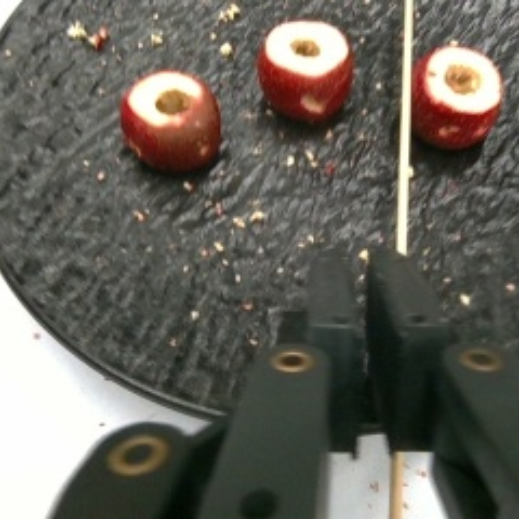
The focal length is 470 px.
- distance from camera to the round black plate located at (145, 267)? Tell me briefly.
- Roughly 12.7 cm.
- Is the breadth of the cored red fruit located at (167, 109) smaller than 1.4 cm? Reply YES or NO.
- NO
